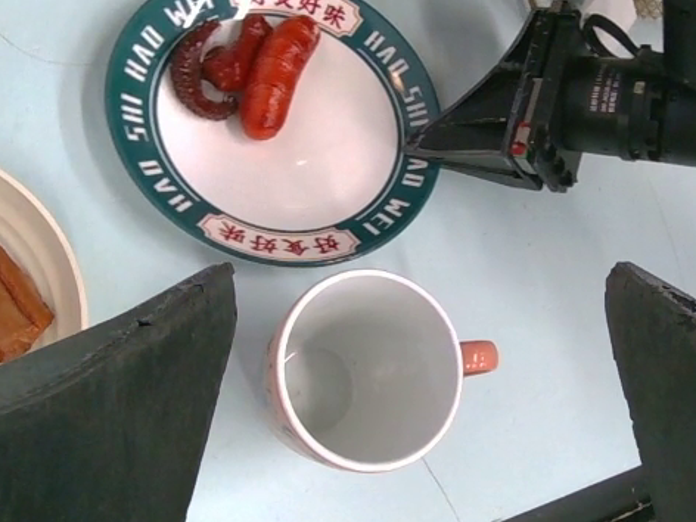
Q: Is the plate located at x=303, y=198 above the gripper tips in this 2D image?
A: yes
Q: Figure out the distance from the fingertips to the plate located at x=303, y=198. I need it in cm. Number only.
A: 24.1
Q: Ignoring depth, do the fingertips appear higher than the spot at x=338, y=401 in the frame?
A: yes
